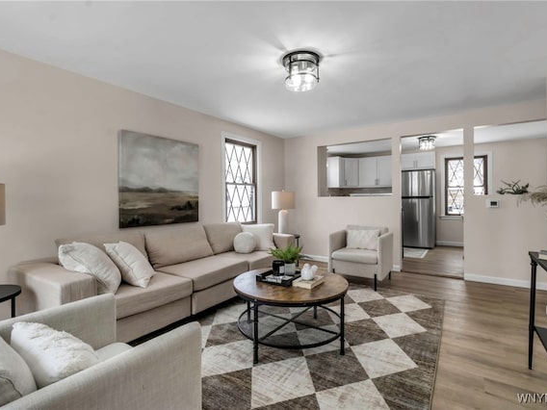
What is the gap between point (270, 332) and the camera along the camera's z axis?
2.56m

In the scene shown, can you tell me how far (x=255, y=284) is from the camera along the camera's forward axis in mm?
2515

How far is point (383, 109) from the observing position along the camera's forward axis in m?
4.10

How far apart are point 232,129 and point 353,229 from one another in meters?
2.49

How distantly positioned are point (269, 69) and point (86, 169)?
6.81 feet

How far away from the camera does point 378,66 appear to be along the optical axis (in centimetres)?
278

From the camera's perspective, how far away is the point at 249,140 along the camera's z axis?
511cm

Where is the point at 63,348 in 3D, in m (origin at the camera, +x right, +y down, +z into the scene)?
(-0.76, 0.52, 1.04)

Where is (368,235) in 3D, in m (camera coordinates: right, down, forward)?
(1.38, 0.44, 4.31)

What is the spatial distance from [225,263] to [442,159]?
6203 millimetres

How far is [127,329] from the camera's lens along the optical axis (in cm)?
228

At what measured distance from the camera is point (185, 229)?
142 inches

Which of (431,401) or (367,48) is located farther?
(367,48)

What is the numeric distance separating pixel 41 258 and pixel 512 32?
4286 mm

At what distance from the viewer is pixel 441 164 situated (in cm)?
711

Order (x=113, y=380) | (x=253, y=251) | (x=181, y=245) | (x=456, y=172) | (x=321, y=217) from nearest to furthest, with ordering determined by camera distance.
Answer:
(x=113, y=380) < (x=181, y=245) < (x=253, y=251) < (x=321, y=217) < (x=456, y=172)

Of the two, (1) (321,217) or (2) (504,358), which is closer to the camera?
(2) (504,358)

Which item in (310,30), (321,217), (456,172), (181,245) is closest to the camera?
(310,30)

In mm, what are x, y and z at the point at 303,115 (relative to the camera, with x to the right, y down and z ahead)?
(450, -1334, 4402)

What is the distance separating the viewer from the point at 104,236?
281 cm

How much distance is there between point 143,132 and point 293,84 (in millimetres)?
1881

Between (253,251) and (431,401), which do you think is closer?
(431,401)

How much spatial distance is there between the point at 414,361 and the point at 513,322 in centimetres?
141
